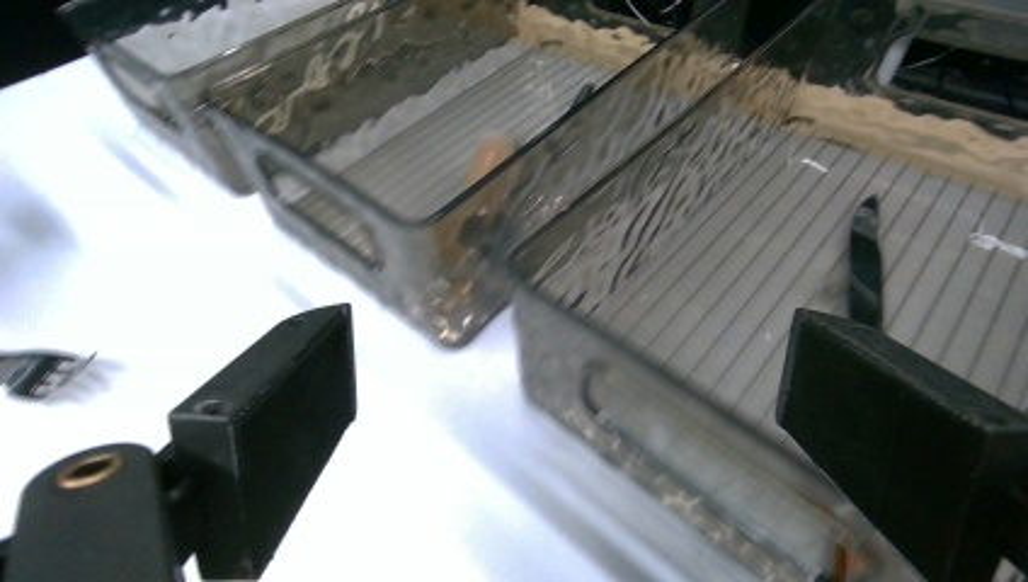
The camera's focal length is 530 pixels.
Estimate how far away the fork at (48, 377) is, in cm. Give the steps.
True span ≈ 2.1 cm
Edge pixels: (48, 350), (48, 394)
Apparent span = 394 - 350 = 44 px
Depth = focal length · true span / apparent span = 530 · 2.1 / 44 = 25.3 cm
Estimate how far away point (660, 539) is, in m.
0.17
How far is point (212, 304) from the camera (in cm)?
26.1
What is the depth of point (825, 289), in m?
0.24
